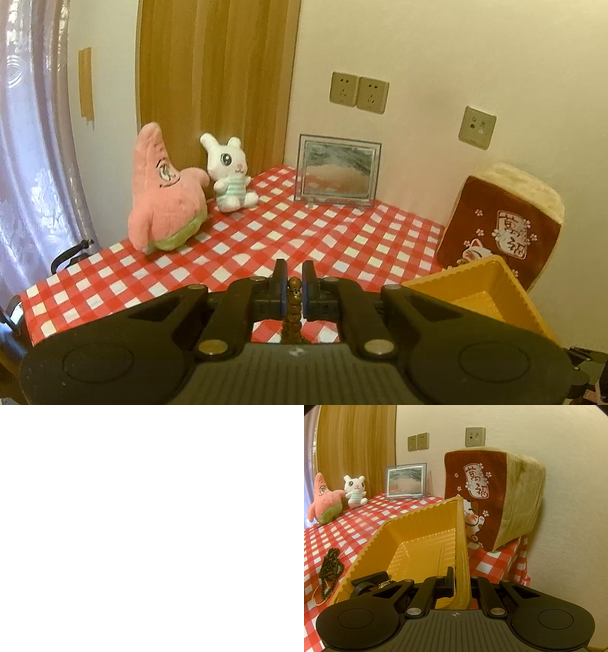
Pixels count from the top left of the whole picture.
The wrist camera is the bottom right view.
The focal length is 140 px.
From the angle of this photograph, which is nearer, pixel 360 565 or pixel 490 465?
pixel 360 565

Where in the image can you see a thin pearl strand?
(320, 595)

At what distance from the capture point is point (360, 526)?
16.99 inches

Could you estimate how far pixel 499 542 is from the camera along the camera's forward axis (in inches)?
12.08

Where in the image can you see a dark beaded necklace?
(331,570)

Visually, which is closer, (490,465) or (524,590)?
(524,590)

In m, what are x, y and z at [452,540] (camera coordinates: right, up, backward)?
(-0.005, -0.008, -0.264)

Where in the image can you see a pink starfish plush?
(325,500)

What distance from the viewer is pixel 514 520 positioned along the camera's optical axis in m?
0.292

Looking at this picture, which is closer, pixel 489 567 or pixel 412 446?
pixel 489 567

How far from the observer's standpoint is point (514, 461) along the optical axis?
0.217m

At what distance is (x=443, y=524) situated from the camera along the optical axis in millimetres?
308

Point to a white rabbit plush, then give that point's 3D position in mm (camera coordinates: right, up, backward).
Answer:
(355,490), at (-498, 226, -553)

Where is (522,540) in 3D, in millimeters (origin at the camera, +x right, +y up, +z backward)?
(232, -15, -462)

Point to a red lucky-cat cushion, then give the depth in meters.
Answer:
(486, 496), 0.289 meters

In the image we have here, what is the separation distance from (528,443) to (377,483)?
0.809 m

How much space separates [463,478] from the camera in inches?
13.61

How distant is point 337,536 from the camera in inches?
14.86

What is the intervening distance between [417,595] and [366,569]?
0.193 m

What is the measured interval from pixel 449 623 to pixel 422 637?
0.013 m

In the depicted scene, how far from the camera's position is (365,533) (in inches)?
15.59

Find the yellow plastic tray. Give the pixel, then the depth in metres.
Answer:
(422,542), 0.306 metres

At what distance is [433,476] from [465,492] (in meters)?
0.380
